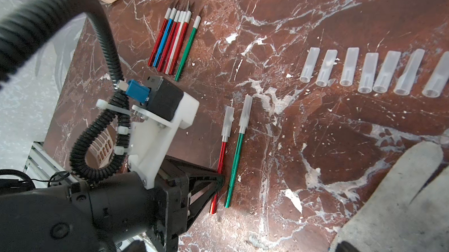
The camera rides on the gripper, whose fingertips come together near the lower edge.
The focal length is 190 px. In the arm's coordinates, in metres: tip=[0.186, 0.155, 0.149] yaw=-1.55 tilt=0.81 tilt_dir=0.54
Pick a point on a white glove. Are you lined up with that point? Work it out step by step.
White glove: at (444, 219)
Spot straight below the gripper: (296, 212)
Error right in the picture ≈ 0.122 m
Error up in the picture ≈ 0.003 m
Picture right, in the arm's axes = (cos(yaw), sin(yaw)) = (cos(-1.55), sin(-1.55)) = (0.021, -1.000)
Picture up, in the arm's axes = (-sin(yaw), cos(yaw)) = (1.000, 0.021)
Move = error right × picture right + error up × picture up = 0.122 × (0.021, -1.000) + 0.003 × (1.000, 0.021) = (0.006, -0.122) m
Goal = tip + move = (0.186, 0.155) + (0.006, -0.122) = (0.192, 0.033) m
Distance to move = √(0.006² + (-0.122)²) = 0.122 m
Lined up (within 0.02 m)? 0.122 ≥ 0.02, so no
